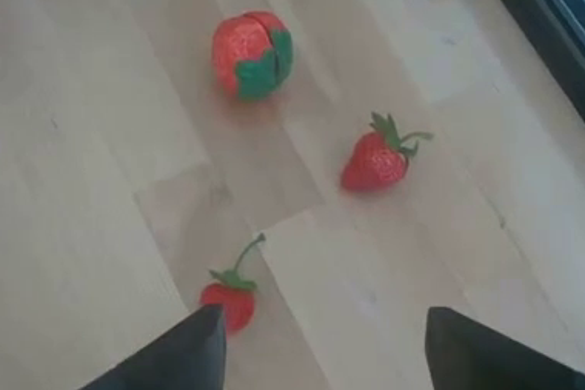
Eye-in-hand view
In the plane at right angles to the fingers, the tool must move to align with the small strawberry near (376, 168) by 4cm to the right and 1cm up.
The Euclidean distance from the gripper fingertips to the green stem near (259, 238) is 16cm.
The fingertips would come level with the small strawberry near (376, 168) after a forward move of 17cm.
